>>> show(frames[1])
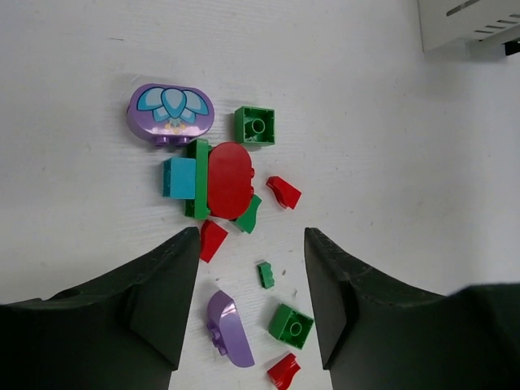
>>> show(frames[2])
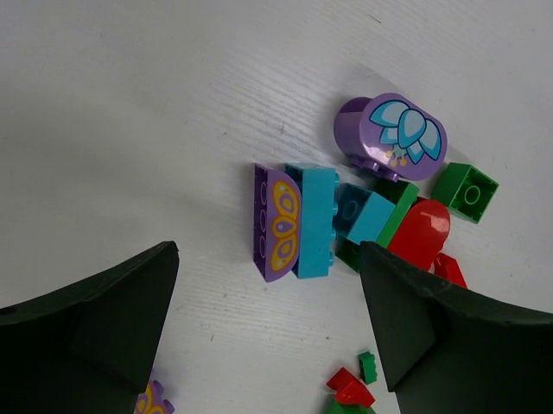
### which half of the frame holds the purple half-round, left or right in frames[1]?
left

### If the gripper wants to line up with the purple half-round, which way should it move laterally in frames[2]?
right

